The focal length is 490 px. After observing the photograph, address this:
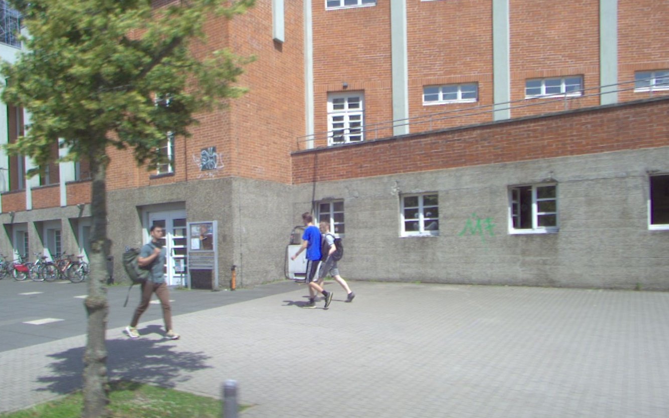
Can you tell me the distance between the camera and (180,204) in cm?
1515

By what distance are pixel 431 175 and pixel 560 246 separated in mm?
3713

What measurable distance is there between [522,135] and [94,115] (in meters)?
11.2

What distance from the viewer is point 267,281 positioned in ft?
48.7

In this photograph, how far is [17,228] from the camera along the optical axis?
966 inches

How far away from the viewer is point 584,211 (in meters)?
12.0

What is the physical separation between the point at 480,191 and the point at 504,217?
2.96ft

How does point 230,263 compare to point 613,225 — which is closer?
point 613,225

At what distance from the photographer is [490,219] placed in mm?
13108

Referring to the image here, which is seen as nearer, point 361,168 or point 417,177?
point 417,177

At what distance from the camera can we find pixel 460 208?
13.5 meters

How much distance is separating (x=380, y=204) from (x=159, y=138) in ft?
36.3

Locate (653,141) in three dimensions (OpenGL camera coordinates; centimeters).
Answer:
(697, 140, -1150)

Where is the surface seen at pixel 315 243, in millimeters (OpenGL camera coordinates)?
(-376, -655, -9745)

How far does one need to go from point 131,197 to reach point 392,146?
28.1ft

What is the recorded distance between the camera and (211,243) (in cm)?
1346

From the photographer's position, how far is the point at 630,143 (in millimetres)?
11702

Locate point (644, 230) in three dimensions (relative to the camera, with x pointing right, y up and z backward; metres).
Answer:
(6.86, -0.50, -11.45)

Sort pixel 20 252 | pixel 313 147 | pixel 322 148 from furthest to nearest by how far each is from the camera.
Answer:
pixel 20 252
pixel 313 147
pixel 322 148

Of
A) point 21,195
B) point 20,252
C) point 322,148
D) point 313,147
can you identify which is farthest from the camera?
point 21,195

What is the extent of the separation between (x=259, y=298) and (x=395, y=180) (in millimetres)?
5476

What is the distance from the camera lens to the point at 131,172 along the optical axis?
16048 mm
